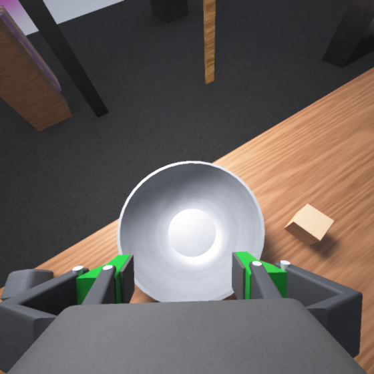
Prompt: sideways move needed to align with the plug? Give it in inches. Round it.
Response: left by 7 in

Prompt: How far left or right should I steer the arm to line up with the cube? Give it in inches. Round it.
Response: right by 5 in

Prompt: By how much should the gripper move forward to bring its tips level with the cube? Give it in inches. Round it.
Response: 3 in

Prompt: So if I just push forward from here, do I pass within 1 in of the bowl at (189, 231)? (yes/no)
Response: yes

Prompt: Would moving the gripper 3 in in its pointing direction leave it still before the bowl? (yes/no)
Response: yes

